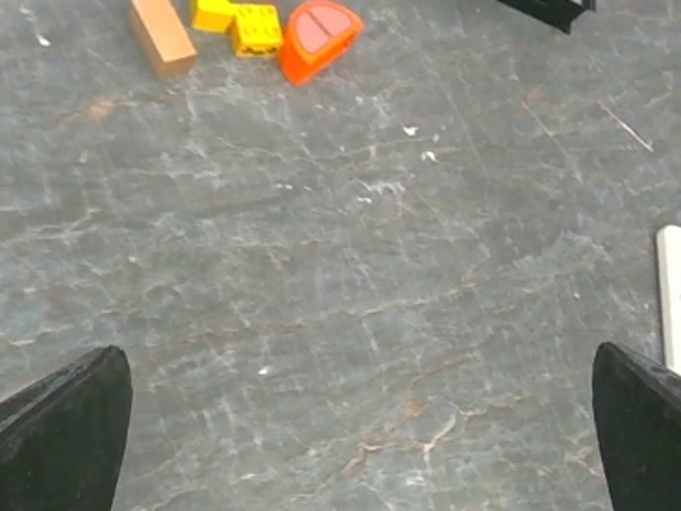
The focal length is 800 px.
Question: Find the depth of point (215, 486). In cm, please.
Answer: 47.1 cm

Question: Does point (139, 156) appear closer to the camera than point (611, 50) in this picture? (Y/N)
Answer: Y

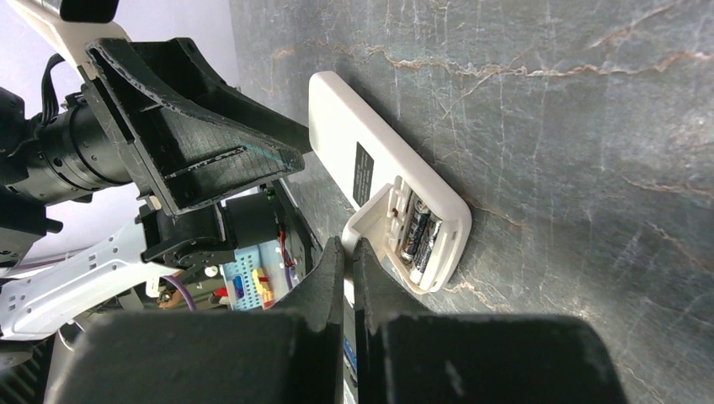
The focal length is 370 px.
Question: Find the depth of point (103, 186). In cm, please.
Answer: 24.5 cm

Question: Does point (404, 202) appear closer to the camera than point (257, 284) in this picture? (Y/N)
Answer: Y

